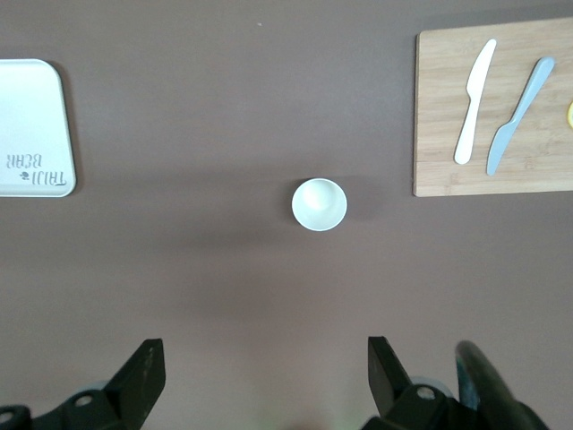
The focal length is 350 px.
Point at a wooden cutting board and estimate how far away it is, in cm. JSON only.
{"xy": [535, 163], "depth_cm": 51.7}
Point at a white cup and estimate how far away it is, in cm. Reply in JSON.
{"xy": [319, 201], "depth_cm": 54.4}
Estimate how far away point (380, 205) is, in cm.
56.5
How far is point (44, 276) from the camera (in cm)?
64.6
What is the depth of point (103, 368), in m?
0.688
